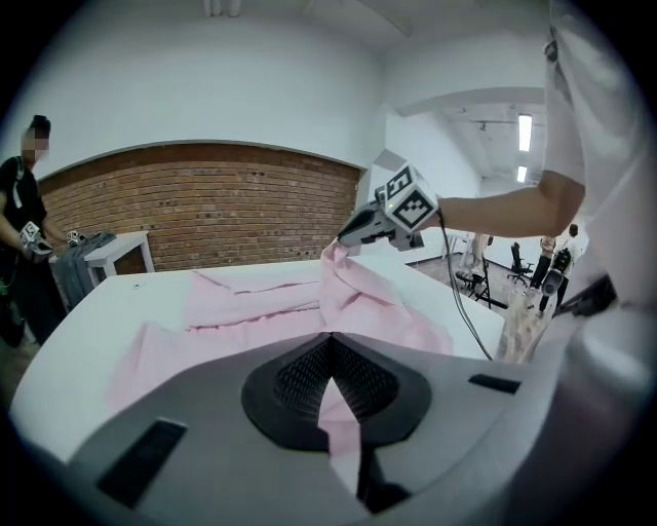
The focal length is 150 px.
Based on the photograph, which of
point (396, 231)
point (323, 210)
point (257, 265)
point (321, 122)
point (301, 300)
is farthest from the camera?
point (323, 210)

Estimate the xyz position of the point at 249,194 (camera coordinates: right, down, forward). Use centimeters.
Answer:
(-67.0, -54.5, 118.5)

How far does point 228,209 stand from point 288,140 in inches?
29.94

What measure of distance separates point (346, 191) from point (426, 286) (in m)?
1.45

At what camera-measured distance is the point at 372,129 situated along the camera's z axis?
136.1 cm

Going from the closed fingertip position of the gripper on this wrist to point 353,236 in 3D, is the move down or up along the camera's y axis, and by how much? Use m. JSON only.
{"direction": "up", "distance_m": 0.097}

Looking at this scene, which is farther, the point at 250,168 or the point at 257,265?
the point at 250,168

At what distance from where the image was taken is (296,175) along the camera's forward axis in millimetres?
1323

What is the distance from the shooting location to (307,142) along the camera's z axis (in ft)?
3.76

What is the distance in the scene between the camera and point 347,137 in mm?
1296

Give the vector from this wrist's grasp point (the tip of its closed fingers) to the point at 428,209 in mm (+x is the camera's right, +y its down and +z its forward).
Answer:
(154, -134, 109)

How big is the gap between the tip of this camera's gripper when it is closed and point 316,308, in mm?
211

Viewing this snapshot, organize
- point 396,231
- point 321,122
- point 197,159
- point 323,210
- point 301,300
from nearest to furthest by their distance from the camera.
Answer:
point 396,231 → point 301,300 → point 197,159 → point 321,122 → point 323,210

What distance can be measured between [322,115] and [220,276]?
5.093 feet

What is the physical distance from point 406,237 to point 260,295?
33.6cm

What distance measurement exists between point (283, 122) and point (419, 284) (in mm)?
1457

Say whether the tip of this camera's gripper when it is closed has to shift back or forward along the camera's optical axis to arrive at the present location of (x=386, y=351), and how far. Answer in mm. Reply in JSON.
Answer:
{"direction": "back", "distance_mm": 34}

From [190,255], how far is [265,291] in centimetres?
127.0

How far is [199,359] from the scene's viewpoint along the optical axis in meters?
0.16

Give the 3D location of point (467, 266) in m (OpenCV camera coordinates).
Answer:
(3.726, 0.218, 3.332)

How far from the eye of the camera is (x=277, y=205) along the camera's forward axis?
4.402ft

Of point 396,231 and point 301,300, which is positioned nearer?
point 396,231

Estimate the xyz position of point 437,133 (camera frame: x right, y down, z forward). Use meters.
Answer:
(1.941, -2.234, 1.951)

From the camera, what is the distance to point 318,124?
112.5 centimetres

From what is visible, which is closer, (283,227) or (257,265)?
(257,265)

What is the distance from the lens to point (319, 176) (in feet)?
4.72

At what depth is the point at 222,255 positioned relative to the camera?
1226 millimetres
